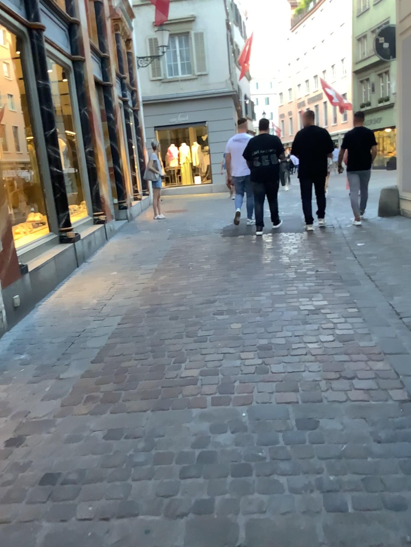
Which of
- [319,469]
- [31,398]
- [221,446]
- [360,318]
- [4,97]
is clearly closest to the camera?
[319,469]

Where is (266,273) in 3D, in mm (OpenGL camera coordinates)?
(632, 1, -4993)

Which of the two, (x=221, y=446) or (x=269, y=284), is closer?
(x=221, y=446)

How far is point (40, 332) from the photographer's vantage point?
397 centimetres

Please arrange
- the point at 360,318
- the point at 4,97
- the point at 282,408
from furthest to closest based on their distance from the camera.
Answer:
the point at 4,97, the point at 360,318, the point at 282,408

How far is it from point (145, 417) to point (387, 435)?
1154 mm

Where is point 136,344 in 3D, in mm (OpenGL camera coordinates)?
(-499, -512, -3498)

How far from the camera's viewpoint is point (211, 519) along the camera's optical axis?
1.72 meters

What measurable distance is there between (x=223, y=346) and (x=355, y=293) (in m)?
1.45

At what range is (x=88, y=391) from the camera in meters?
2.82

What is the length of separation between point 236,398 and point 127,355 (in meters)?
1.03

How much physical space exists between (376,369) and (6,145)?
3693 mm

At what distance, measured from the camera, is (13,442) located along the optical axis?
238 cm

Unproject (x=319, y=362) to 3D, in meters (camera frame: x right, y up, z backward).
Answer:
(0.68, -0.53, -2.89)

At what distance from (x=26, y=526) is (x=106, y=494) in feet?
1.00

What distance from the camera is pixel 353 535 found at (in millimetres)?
1600

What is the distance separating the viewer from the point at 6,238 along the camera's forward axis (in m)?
4.11

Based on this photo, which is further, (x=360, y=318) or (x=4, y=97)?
(x=4, y=97)

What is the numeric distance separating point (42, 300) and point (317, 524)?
390cm

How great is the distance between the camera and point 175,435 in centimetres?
227

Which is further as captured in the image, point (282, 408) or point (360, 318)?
point (360, 318)

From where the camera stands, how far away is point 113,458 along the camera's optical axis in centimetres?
215

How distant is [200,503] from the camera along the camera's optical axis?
5.92 ft
